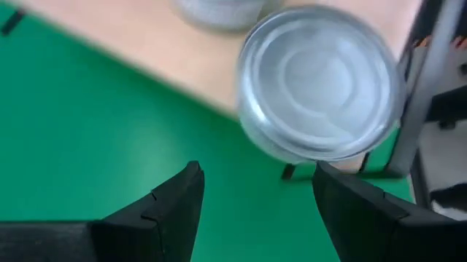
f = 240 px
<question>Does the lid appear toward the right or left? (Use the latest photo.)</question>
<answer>right</answer>
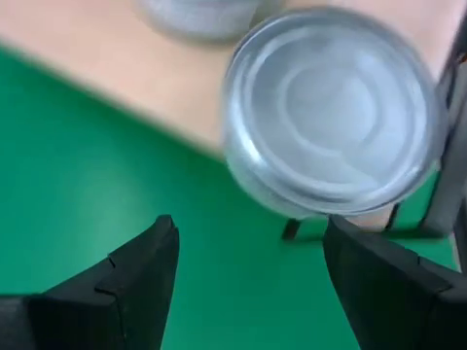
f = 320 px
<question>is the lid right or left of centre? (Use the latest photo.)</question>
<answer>right</answer>
